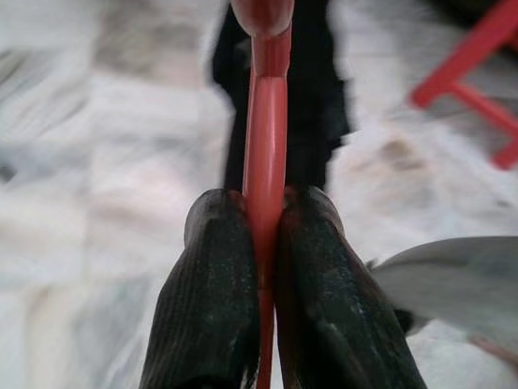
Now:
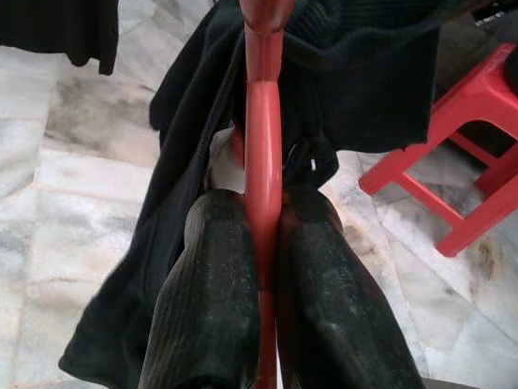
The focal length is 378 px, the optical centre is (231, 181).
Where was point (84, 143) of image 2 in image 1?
[130, 69]
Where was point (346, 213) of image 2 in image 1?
[391, 129]
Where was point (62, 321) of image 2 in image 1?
[122, 228]
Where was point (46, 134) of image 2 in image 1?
[95, 61]
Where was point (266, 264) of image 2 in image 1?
on the gripper
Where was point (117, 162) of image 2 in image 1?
[162, 86]
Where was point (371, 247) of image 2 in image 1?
[418, 162]
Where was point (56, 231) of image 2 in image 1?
[111, 150]
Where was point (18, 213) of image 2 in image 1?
[76, 134]
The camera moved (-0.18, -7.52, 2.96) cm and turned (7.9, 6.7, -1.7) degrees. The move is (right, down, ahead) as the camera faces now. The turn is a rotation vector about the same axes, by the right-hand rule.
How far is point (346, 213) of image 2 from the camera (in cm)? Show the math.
In image 1: (391, 129)
Lens distortion: small
Without the rotation = (391, 129) rotated by (-7.9, -6.7, 1.7) degrees = (341, 186)
Disparity in y = 186 - 213 = -27 px
Pixels from centre = 186 - 181 = 5 px
Depth = (focal length * move down - pixels from centre * move ahead) / disparity = (378 * (-7.52) - 5 * 2.96) / (-27) = (-2842.56 - 14.8) / (-27) = -2857.36 / (-27) = 105.8 cm
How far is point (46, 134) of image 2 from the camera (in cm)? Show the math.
In image 1: (95, 61)
Lens distortion: small
Without the rotation = (95, 61) rotated by (-7.9, -6.7, 1.7) degrees = (51, 107)
Disparity in y = 107 - 134 = -27 px
Pixels from centre = 107 - 181 = -74 px
Depth = (focal length * move down - pixels from centre * move ahead) / disparity = (378 * (-7.52) - (-74) * 2.96) / (-27) = (-2842.56 - (-219.04)) / (-27) = -2623.52 / (-27) = 97.2 cm
